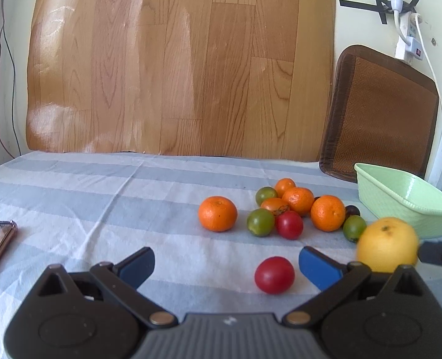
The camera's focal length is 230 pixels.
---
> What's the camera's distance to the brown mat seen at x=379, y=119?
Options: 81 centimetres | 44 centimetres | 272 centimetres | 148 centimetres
44 centimetres
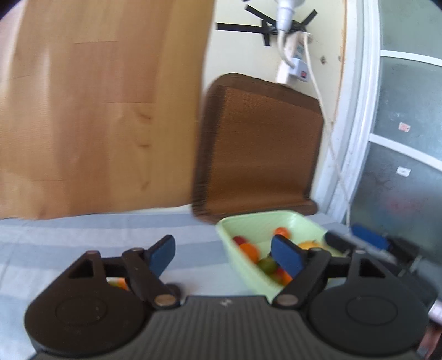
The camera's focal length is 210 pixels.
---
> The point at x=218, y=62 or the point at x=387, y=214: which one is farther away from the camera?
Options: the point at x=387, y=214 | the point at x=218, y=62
the point at x=387, y=214
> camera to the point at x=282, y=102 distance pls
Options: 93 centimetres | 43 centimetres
43 centimetres
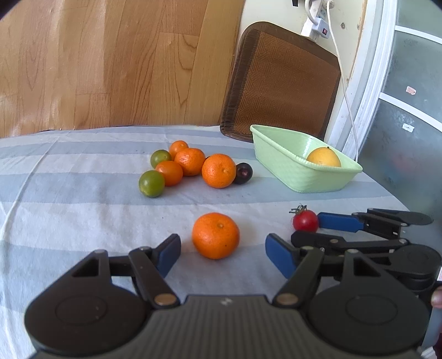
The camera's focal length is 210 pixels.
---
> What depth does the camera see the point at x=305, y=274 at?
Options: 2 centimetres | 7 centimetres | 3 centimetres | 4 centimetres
7 centimetres
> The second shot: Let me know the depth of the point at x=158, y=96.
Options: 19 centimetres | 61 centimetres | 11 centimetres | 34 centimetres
34 centimetres
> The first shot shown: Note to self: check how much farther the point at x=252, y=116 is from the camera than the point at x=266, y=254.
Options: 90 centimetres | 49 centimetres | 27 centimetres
27 centimetres
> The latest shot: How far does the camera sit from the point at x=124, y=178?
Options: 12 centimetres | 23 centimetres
23 centimetres
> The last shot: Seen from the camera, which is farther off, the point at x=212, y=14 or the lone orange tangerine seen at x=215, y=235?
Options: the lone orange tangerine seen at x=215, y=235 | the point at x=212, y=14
the point at x=212, y=14
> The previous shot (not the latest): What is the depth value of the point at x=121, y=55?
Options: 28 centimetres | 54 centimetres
28 centimetres
